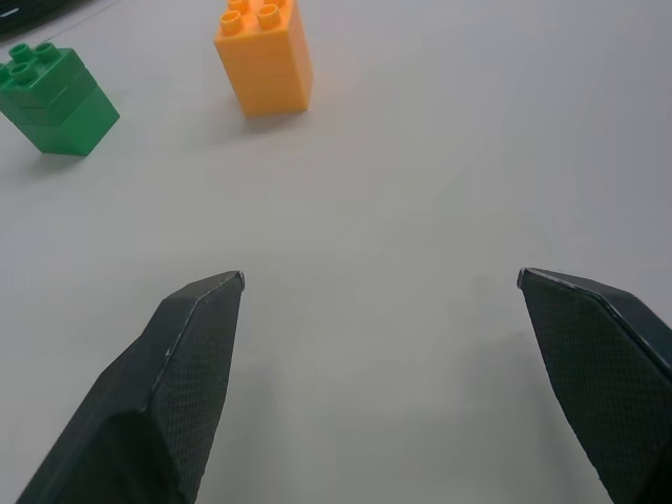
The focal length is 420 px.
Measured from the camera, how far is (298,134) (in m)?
0.171

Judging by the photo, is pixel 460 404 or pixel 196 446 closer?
pixel 196 446

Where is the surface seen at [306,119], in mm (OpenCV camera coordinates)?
(-13, -57, 177)

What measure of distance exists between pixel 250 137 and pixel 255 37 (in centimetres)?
3.9

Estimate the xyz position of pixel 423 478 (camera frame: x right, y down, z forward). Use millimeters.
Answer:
(19, 48, 88)

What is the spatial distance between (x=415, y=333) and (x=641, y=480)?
0.055m

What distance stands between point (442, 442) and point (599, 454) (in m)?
0.031

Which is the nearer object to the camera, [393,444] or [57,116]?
[393,444]

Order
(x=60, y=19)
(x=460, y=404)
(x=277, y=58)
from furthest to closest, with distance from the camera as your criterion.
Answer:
1. (x=60, y=19)
2. (x=277, y=58)
3. (x=460, y=404)

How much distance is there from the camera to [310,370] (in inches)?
4.24

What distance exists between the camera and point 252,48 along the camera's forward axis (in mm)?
164

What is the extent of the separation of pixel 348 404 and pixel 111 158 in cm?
16.4

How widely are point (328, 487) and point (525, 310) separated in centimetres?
6.3

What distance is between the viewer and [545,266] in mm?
108

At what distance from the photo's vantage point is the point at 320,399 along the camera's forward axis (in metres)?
0.103

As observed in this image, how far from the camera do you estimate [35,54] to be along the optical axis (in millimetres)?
183

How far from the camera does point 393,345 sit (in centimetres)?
10.9

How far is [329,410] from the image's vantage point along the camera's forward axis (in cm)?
10.2

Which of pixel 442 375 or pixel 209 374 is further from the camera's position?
pixel 442 375

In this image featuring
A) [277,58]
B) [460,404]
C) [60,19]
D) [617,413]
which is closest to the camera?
[617,413]

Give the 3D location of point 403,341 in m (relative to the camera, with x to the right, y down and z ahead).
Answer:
(0.018, 0.023, 0.109)

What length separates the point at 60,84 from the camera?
18.5 centimetres
